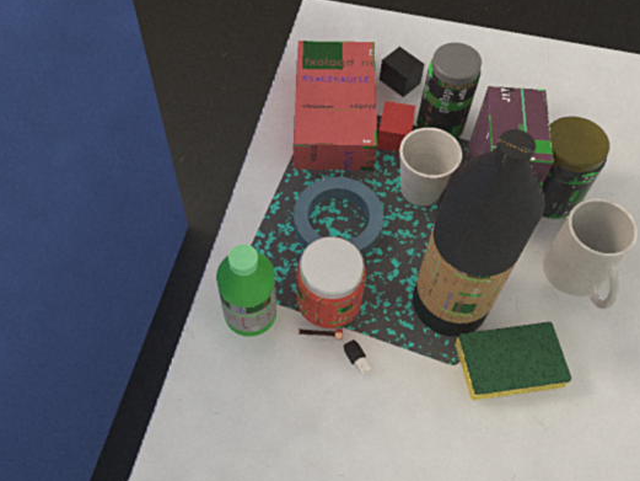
Input: Distance, the bottle seen at x=247, y=290 to point x=380, y=17? Report lengths in centimetres. Number only.
Output: 54.1
Input: Find the real distance, not the image one, between the block seen at x=394, y=124 and the jar seen at x=331, y=282. Report lengths in centimetres. Number only.
Output: 27.4
Input: Order the block seen at x=394, y=124 and the mug seen at x=587, y=265 by distance to the camera: which is closest?
Output: mug
